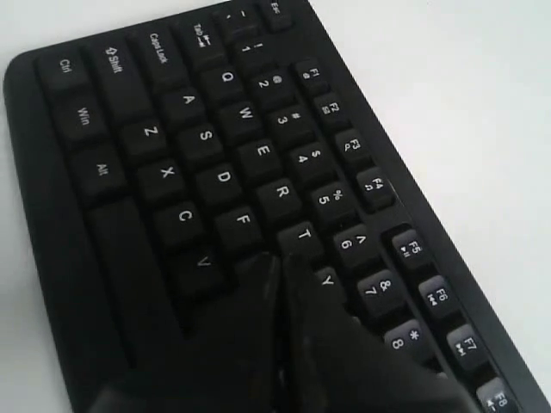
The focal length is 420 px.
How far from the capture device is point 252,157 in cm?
16.7

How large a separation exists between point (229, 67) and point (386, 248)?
99mm

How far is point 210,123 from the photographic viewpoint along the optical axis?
0.174 m

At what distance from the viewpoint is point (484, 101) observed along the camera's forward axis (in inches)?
8.56

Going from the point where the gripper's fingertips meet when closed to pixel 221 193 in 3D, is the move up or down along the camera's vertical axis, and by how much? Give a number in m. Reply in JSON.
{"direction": "up", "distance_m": 0.032}

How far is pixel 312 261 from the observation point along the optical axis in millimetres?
156

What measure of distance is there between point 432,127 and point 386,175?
0.052m

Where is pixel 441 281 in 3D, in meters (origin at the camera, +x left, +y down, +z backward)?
(-0.061, 0.034, -0.157)

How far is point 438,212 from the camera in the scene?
19.1 cm

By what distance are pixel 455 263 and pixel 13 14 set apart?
0.720 feet

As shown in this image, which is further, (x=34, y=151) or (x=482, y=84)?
(x=482, y=84)

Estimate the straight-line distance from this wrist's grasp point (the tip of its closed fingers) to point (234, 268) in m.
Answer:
0.035

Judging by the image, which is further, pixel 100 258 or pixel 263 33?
pixel 263 33

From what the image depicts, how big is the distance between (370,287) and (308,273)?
58 millimetres

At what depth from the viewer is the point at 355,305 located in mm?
152

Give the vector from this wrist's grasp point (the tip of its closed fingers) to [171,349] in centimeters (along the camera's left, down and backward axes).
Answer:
(3.5, 1.8, -1.8)

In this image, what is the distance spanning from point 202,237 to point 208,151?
0.112 feet

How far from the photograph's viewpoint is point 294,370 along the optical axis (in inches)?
2.41

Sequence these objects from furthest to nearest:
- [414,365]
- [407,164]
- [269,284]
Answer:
1. [407,164]
2. [269,284]
3. [414,365]

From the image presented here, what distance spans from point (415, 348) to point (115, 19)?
7.54 inches

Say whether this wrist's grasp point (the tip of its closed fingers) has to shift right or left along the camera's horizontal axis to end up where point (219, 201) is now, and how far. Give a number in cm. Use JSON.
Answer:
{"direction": "left", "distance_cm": 2.2}

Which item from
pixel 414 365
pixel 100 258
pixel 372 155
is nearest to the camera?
pixel 414 365

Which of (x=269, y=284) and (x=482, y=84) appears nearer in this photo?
(x=269, y=284)

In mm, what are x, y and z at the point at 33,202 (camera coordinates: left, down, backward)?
(88, 5, -156)

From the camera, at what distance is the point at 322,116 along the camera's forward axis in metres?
0.178

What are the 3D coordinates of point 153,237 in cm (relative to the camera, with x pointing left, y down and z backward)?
(4.3, 1.7, -15.2)

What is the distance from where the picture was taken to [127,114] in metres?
0.168
